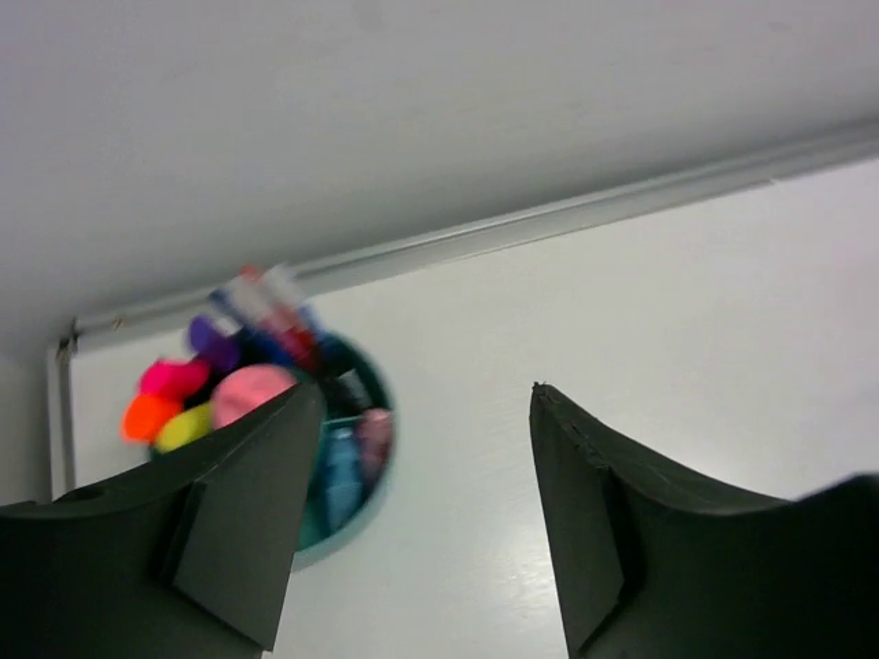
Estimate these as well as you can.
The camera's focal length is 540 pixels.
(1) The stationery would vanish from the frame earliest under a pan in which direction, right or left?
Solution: right
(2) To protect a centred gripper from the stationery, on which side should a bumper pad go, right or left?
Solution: left
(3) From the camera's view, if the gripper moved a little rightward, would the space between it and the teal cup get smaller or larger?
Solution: larger
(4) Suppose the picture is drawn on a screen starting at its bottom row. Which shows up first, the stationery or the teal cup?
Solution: the teal cup
